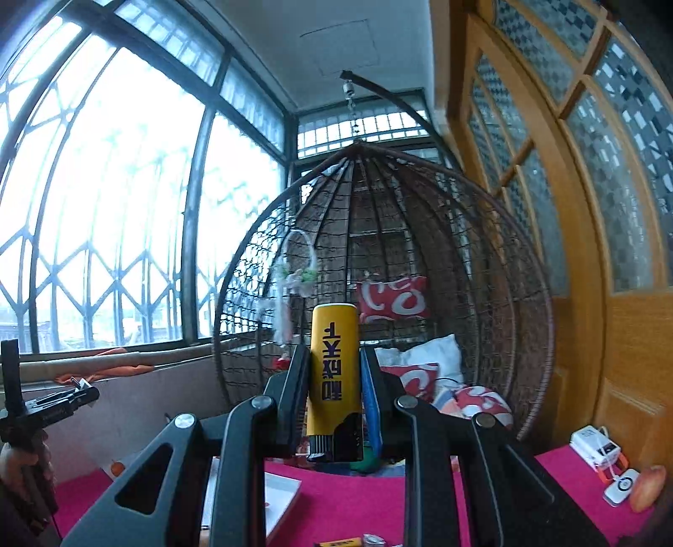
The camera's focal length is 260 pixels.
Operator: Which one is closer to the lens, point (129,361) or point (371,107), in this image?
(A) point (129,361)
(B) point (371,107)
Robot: (A) point (129,361)
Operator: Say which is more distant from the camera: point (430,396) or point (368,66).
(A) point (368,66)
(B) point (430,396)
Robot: (A) point (368,66)
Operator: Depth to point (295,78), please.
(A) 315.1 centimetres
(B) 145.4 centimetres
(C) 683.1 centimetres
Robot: (B) 145.4 centimetres
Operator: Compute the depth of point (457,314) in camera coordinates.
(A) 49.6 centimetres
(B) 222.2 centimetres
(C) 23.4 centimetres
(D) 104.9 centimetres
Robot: (D) 104.9 centimetres
